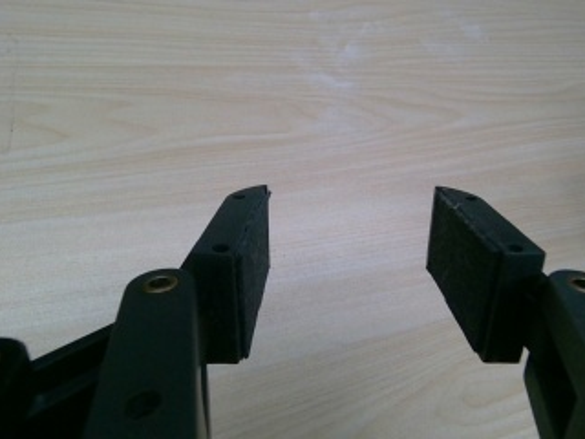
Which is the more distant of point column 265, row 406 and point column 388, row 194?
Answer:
point column 388, row 194
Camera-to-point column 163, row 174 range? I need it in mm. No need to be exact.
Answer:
202 mm
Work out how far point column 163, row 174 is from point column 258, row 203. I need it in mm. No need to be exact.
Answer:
113 mm
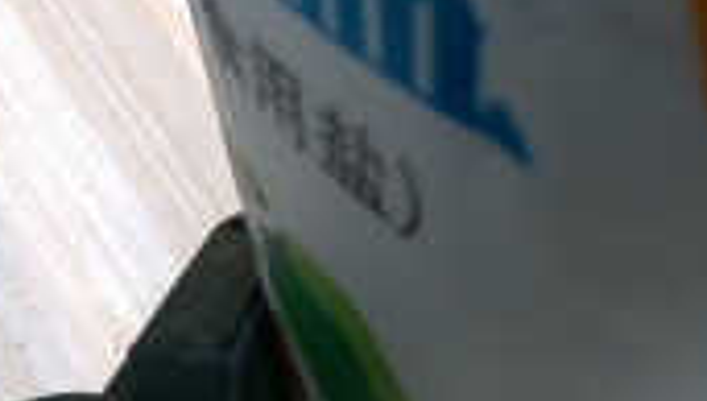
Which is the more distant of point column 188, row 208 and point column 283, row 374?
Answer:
point column 188, row 208
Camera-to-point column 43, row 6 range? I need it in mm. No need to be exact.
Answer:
266 mm
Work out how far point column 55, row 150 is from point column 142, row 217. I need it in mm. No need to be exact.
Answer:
28 mm
